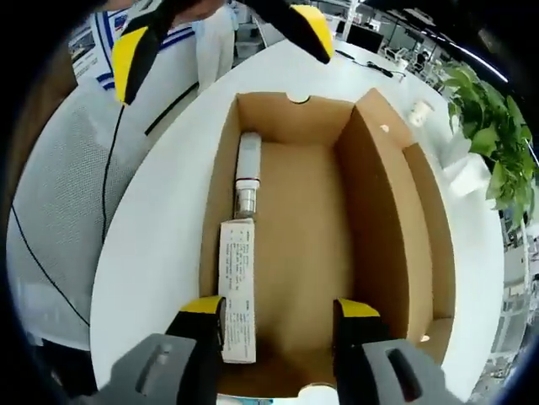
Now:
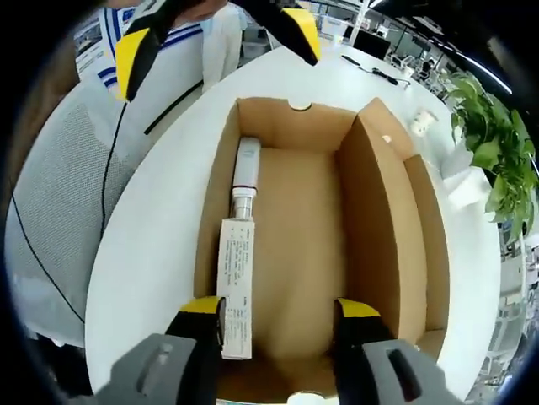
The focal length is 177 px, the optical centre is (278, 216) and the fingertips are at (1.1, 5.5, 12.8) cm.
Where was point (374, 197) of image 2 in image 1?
[377, 187]
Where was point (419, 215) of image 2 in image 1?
[422, 205]
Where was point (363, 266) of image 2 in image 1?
[368, 259]
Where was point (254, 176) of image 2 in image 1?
[257, 169]
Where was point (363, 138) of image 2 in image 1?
[362, 128]
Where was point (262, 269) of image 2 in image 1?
[265, 268]
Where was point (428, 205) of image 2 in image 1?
[430, 194]
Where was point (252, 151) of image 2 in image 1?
[253, 145]
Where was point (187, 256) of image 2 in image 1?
[190, 255]
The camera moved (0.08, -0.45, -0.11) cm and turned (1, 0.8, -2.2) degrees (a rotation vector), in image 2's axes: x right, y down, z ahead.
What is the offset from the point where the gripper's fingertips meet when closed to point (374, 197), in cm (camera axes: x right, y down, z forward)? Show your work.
Same point in image 1: (377, 187)
Lens distortion: too large to triangulate
Depth by eye ≈ 15.8 cm
Right of the camera ≈ 9.5 cm
Down from the camera ≈ -1.9 cm
From the fingertips = (right, down, depth) - fingertips = (9.5, -1.9, 15.8) - (1.1, 5.5, 12.8) = (8.4, -7.4, 3.0) cm
Between the fingers? no
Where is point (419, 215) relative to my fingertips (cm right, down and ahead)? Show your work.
Same point in image 1: (422, 205)
Lens distortion: too large to triangulate
Depth by eye ≈ 21.7 cm
Right of the camera ≈ 22.4 cm
Down from the camera ≈ -0.2 cm
From the fingertips = (right, down, depth) - fingertips = (22.4, -0.2, 21.7) - (1.1, 5.5, 12.8) = (21.3, -5.7, 8.9) cm
Between the fingers? no
